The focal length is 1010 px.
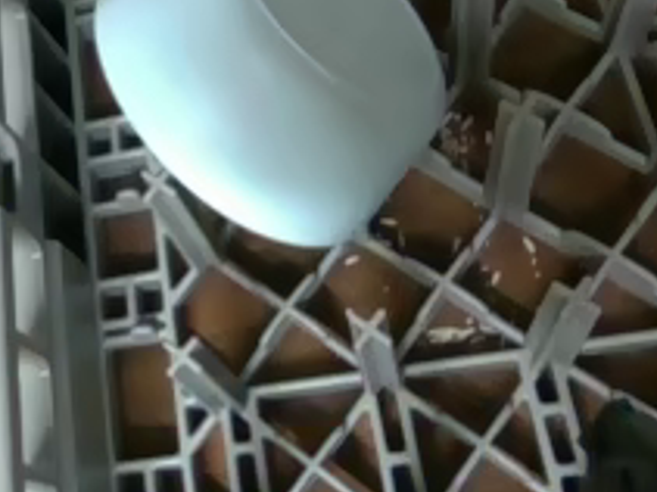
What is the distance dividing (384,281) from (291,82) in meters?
0.103

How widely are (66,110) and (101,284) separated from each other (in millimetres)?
74

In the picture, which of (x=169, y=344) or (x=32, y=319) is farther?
(x=169, y=344)

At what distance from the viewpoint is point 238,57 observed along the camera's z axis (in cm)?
30.0

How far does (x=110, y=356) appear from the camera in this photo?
37.5 cm

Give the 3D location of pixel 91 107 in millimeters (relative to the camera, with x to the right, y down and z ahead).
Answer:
(-97, -56, 407)

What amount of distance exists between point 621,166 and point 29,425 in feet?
0.718

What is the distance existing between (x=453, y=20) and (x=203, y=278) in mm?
128

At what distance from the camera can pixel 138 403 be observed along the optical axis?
373mm

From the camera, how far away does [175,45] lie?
0.983 feet

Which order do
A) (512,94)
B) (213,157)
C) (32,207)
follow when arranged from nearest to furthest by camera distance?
(213,157) → (32,207) → (512,94)

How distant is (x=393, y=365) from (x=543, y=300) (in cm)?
5.6

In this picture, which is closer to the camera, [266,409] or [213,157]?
[213,157]

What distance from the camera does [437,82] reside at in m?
0.326

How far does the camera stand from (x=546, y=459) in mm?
350

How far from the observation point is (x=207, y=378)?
0.350 meters

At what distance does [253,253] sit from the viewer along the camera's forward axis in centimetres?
38.6

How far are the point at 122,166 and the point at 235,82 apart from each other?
11.0cm

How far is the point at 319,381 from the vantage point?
36.1cm

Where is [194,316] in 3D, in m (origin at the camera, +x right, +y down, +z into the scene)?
(-0.050, 0.026, 0.381)

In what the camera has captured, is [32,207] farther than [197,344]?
No

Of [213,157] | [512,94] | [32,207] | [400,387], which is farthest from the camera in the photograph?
[512,94]

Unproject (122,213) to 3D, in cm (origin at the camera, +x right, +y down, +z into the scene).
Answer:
(-8.0, -1.2, 39.3)
